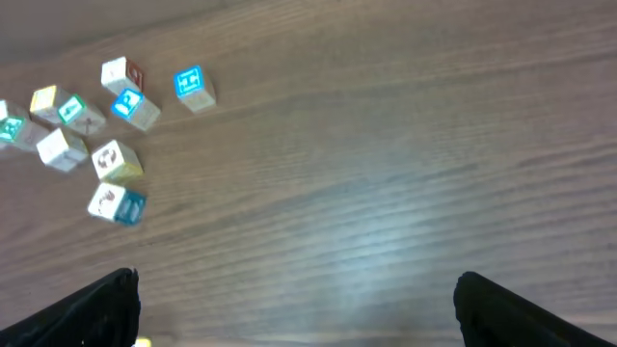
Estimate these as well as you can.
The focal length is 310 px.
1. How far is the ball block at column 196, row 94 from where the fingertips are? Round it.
approximately 11 inches
